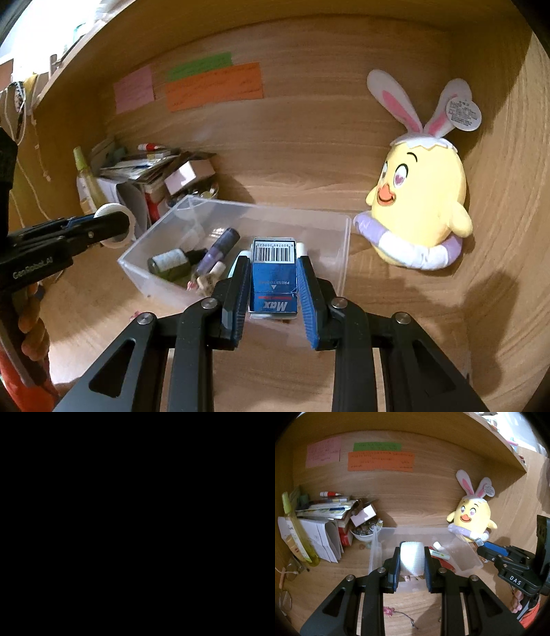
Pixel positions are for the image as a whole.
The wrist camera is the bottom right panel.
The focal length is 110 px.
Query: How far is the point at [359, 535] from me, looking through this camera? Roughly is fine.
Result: Roughly 27cm.
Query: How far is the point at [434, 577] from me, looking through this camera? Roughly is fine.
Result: Roughly 7cm.
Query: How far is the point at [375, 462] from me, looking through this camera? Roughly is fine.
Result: Roughly 26cm.
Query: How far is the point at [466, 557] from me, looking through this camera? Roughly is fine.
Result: Roughly 27cm.
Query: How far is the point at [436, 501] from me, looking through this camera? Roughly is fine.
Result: Roughly 40cm.
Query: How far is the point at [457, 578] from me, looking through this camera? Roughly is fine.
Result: Roughly 6cm.
